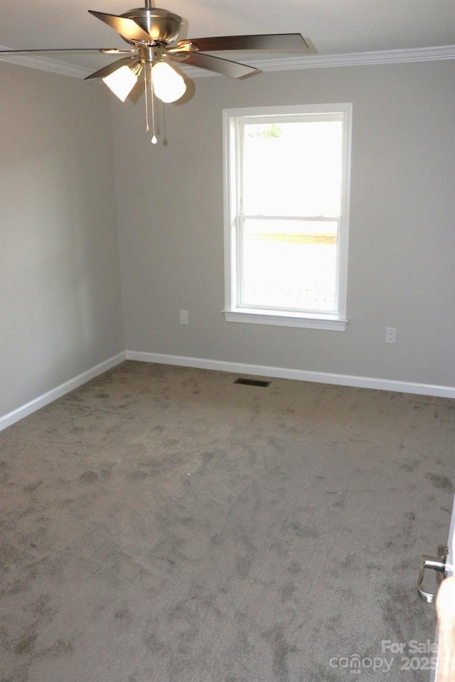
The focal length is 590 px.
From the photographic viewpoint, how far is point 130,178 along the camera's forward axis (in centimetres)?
490

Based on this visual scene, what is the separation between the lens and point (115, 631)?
2271 mm

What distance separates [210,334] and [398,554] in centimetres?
271

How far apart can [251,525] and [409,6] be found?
2626 millimetres

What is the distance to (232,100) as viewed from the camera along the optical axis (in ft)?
14.5

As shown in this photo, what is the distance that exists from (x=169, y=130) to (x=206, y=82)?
462 mm

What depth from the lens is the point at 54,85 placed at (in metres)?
4.16

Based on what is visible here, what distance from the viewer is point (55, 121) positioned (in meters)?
4.22

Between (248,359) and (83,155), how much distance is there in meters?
2.07

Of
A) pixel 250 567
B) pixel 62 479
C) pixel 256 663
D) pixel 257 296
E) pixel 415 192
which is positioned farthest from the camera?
pixel 257 296

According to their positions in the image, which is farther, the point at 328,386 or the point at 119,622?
the point at 328,386

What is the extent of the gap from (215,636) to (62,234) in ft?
10.3

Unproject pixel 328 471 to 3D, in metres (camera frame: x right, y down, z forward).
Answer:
(0.58, 0.75, 3.42)

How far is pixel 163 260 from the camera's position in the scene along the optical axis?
4.98 metres

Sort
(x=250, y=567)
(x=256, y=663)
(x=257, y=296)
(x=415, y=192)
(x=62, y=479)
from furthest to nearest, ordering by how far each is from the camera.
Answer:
(x=257, y=296), (x=415, y=192), (x=62, y=479), (x=250, y=567), (x=256, y=663)

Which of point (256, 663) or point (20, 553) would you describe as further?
point (20, 553)

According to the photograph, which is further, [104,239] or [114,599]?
[104,239]

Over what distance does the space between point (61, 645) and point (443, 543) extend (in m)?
1.71

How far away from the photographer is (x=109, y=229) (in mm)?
4961

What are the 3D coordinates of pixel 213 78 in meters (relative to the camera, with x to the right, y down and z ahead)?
(-0.10, -1.95, 4.42)

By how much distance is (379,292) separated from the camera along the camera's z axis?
4387mm

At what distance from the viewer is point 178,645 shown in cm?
221

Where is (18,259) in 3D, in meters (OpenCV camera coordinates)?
(-1.41, -0.55, 4.00)
